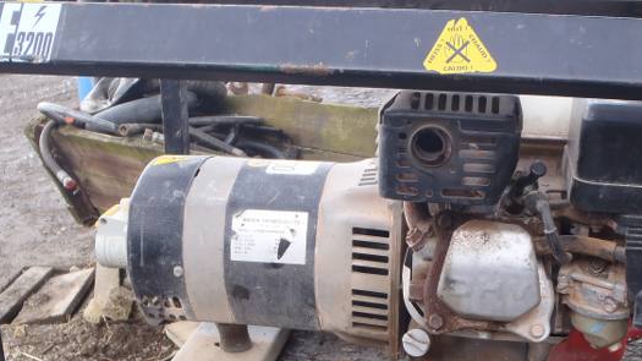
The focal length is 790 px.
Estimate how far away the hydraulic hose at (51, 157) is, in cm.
147.0
